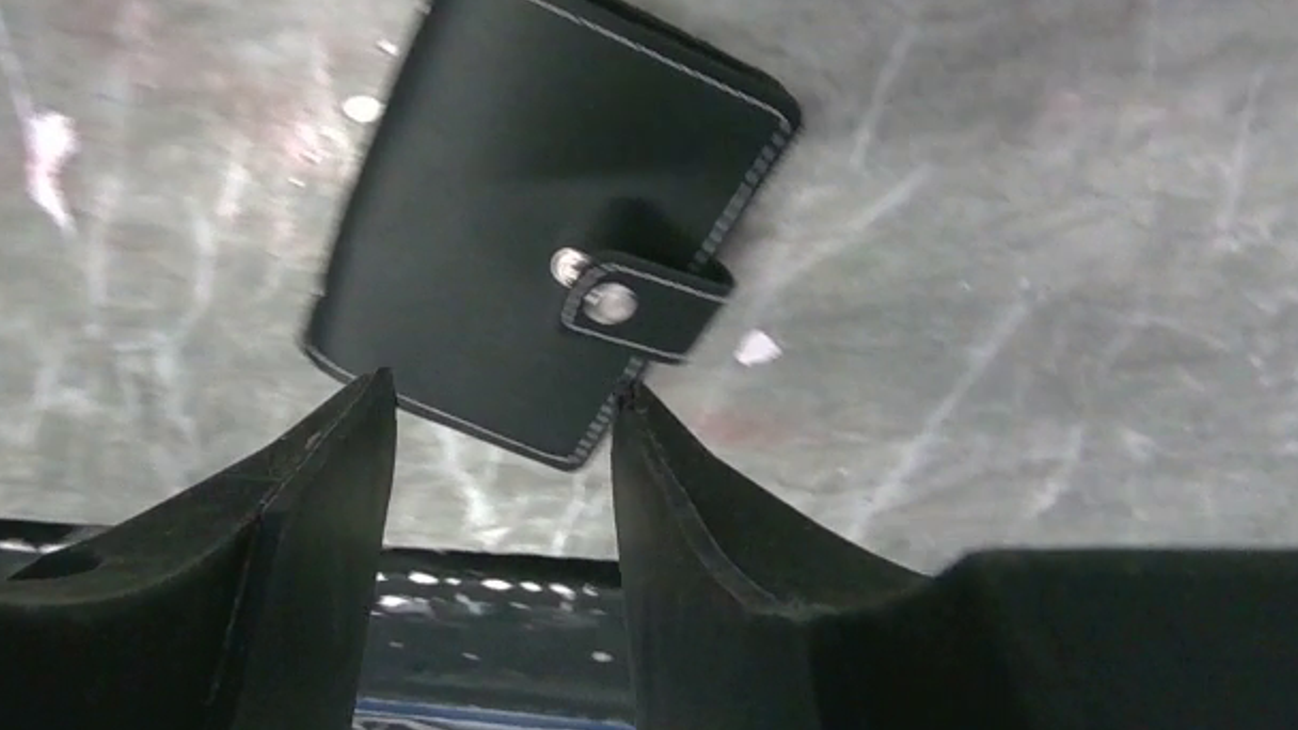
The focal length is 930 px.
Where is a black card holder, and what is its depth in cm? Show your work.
Location: (581, 137)
Endpoints: (371, 140), (730, 290)
Size in the image = √((730 - 371)² + (290 - 140)²) = 389 px
True size ≈ 8.1 cm
Depth = focal length · true size / size in the image = 930 · 8.1 / 389 = 19.4 cm
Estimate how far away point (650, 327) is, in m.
0.190
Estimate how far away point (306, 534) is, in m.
0.091
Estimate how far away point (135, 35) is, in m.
0.204
